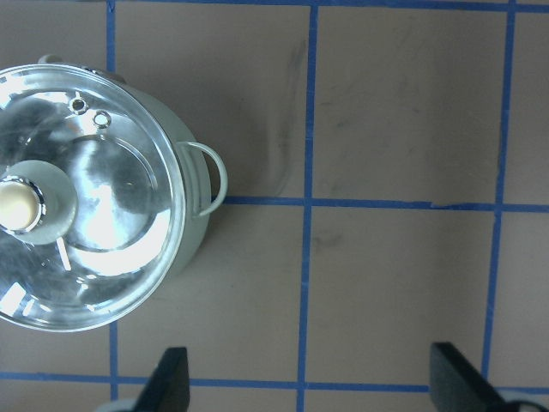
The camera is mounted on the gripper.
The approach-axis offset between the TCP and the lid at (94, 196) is 26.3cm.
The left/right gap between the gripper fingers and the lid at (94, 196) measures 20.4cm to the left.
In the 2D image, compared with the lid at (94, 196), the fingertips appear lower.
